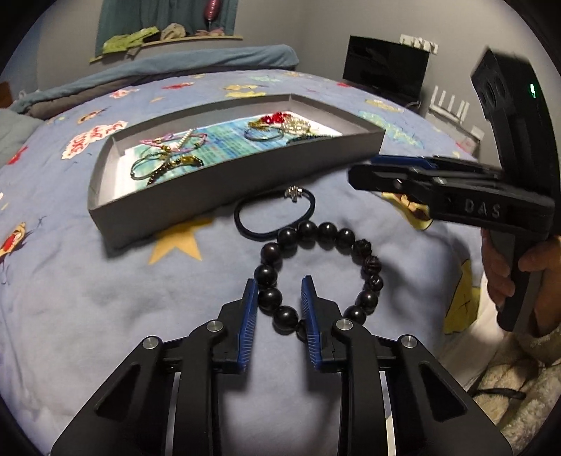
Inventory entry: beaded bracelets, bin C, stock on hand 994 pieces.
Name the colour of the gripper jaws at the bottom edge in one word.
Black

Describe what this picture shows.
Black gripper jaws reach toward a string of dark beads on a patterned cloth, with a grey tray of jewellery behind and a hand with another black device at the right.

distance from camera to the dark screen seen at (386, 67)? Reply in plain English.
Depth: 42.6 inches.

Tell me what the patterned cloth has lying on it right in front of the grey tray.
A black cord loop and a string of dark round beads lie on the cloth in front of the tray.

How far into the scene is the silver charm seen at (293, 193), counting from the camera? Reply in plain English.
Its depth is about 6.5 inches.

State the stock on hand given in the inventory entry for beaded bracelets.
The stock on hand is 994 pieces.

